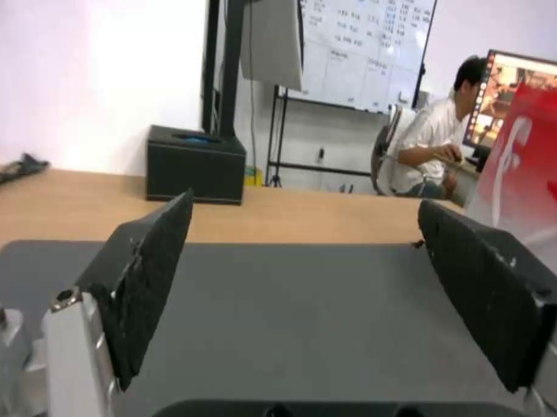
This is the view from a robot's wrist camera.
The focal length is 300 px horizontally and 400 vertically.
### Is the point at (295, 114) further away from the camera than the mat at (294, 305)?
Yes

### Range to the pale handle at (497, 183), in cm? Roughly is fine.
Approximately 48 cm

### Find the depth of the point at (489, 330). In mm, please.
Approximately 90 mm

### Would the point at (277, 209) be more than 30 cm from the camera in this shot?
Yes

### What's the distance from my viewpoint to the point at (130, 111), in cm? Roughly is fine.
Approximately 70 cm

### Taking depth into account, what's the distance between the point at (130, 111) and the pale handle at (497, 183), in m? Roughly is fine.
Approximately 0.75 m

